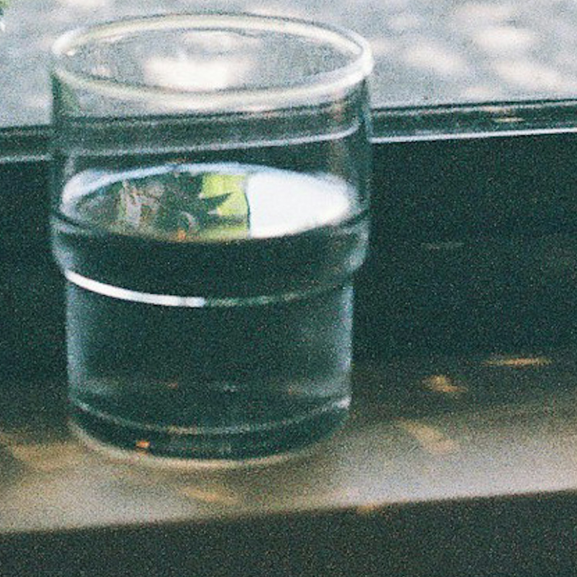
What distance separates the clear drinking glass at [212, 230] from the camera (millimetres)? Just the number.
710
What distance is the point at [405, 249] from the camera at (millimetres)? Just the number.
757
From the camera's point of view, is the point at [315, 548] more than 500 millimeters away?
Yes
Work out how far the point at [163, 442] is from the camera's viewpoint. Use millimetres. Just the number.
705
Measure the clear drinking glass at [212, 230] to the point at [163, 442], straight line. Use millimetres. Just the number.
50
Quick one: depth of the point at [448, 71] (millimetres)? Just the number.
799
